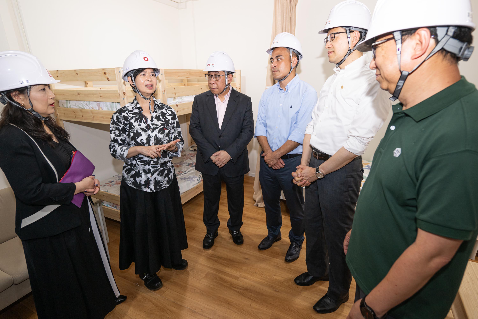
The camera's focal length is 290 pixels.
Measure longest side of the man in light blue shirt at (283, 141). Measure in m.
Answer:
1.80
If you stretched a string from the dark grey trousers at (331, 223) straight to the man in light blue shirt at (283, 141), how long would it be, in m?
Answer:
0.77
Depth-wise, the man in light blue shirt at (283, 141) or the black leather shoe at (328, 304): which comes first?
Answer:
black leather shoe
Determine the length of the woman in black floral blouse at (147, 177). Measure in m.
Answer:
1.67
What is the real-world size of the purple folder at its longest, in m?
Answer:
0.30
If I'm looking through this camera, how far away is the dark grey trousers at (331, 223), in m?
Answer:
1.76
